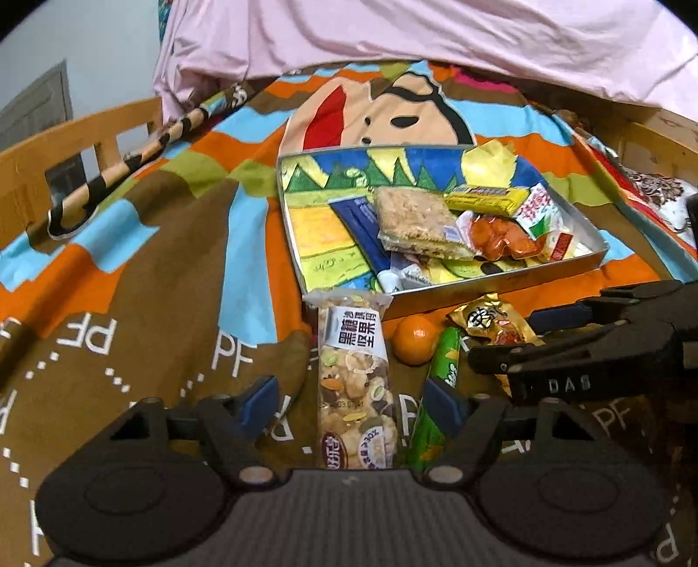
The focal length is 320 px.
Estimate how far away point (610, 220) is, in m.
0.352
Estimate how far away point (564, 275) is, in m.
0.285
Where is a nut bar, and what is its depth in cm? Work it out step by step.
Location: (354, 384)
Opposite edges: (319, 381), (388, 377)
Span in pixels = sqrt((388 - 319)**2 + (381 - 377)**2) = 69 px
True span ~ 3.4 cm
Depth = focal length * true span / span in pixels = 320 * 3.4 / 69 = 15.8 cm
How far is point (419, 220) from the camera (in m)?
0.286
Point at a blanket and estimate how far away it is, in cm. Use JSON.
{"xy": [130, 271], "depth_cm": 17.3}
